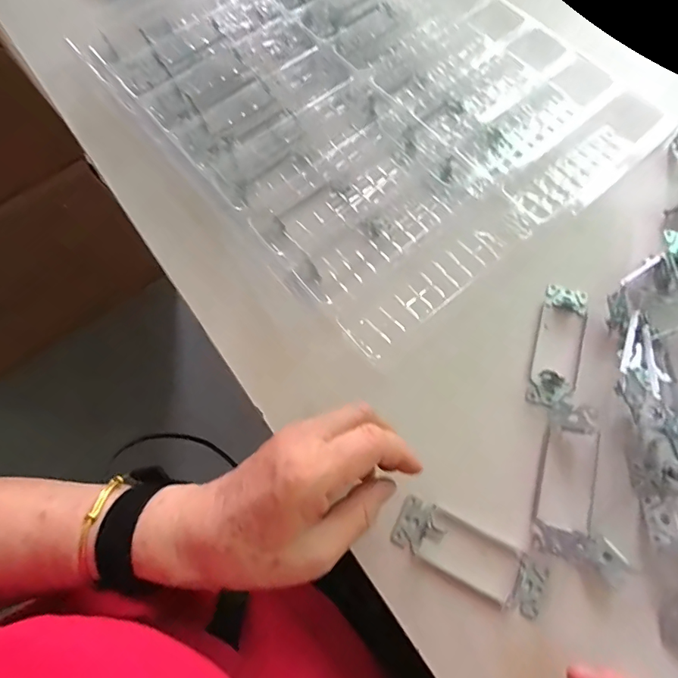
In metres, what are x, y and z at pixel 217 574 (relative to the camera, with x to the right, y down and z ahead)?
(-0.064, 0.125, 0.243)

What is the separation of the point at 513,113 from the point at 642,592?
38.5 cm

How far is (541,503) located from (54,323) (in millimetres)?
1257

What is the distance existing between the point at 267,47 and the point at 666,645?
0.573 m

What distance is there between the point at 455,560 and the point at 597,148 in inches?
14.28

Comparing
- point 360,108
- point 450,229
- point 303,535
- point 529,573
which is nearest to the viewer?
point 303,535

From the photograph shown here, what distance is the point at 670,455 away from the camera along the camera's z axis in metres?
0.302

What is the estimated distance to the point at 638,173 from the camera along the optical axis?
15.37 inches

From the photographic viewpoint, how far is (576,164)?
36.2 centimetres

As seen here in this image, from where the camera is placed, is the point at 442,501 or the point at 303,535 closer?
the point at 303,535

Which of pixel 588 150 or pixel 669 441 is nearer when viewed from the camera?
pixel 669 441

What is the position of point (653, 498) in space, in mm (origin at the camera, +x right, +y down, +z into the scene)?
(224, 113, 304)

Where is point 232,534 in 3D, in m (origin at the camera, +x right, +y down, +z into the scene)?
(-0.056, 0.104, 0.242)

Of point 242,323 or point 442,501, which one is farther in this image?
point 242,323

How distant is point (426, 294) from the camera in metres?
0.334

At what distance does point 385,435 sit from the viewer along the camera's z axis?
263mm

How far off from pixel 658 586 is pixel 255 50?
0.549m

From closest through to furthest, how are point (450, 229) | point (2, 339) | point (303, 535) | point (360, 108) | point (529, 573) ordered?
point (303, 535) < point (529, 573) < point (450, 229) < point (360, 108) < point (2, 339)

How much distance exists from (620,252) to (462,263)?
156 millimetres

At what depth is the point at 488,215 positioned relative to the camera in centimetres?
34.8

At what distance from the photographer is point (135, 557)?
25.3cm

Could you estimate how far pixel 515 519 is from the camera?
310 millimetres

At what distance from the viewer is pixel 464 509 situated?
1.043ft
